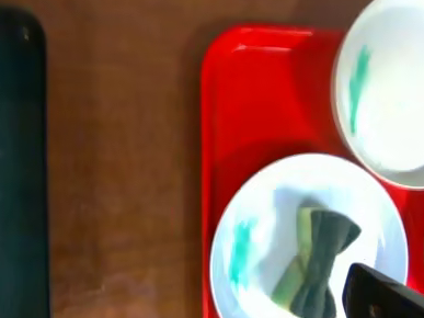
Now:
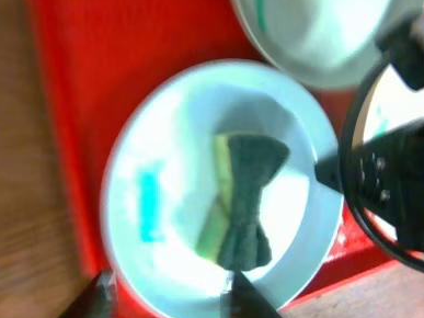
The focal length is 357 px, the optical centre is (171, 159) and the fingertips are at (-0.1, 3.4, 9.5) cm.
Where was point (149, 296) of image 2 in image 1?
out of view
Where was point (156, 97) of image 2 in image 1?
[263, 172]
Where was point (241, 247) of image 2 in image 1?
[312, 301]
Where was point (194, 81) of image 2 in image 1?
[292, 166]
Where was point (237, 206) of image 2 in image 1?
[312, 266]
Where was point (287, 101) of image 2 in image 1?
[363, 192]
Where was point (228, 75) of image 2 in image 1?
[318, 165]
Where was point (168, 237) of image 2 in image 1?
[250, 281]
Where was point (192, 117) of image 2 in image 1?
[284, 191]
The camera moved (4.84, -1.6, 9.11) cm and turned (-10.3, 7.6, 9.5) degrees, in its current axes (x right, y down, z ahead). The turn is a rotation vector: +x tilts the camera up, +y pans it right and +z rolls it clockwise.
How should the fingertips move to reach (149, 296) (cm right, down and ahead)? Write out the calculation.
Match in image 1: out of view, so can't triangulate
Estimated depth: about 25.0 cm
Right of the camera = (x - centre x) * depth / focal length = (149 - 171) * 25.0 / 357 = -1.5 cm
Down from the camera = (y - centre y) * depth / focal length = (296 - 159) * 25.0 / 357 = 9.6 cm
From the fingertips = (right, down, depth) - fingertips = (-1.5, 9.6, 25.0) - (-0.1, 3.4, 9.5) = (-1.4, 6.2, 15.5) cm
If I closed now, would that point be between the fingertips? no
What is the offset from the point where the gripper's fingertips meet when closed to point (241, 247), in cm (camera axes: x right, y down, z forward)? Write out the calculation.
Match in image 1: (312, 301)
Lens distortion: small
With the camera's turn undone = (312, 301) rotated by (10.3, -7.6, -9.5) degrees = (269, 208)
Parallax in y = 208 - 247 = -39 px
Pixels from centre = 208 - 159 = 49 px
Depth = (focal length * move down - pixels from centre * move ahead) / parallax = (357 * (-1.6) - 49 * 9.11) / (-39) = (-571.2 - 446.39) / (-39) = -1017.59 / (-39) = 26.1 cm
Right of the camera = (x - centre x) * depth / focal length = (241 - 171) * 26.1 / 357 = 5.1 cm
Down from the camera = (y - centre y) * depth / focal length = (247 - 159) * 26.1 / 357 = 6.4 cm
From the fingertips = (right, down, depth) - fingertips = (5.1, 6.4, 26.1) - (-0.1, 3.4, 9.5) = (5.2, 3.0, 16.6) cm
If I closed now, would that point be between the fingertips? no
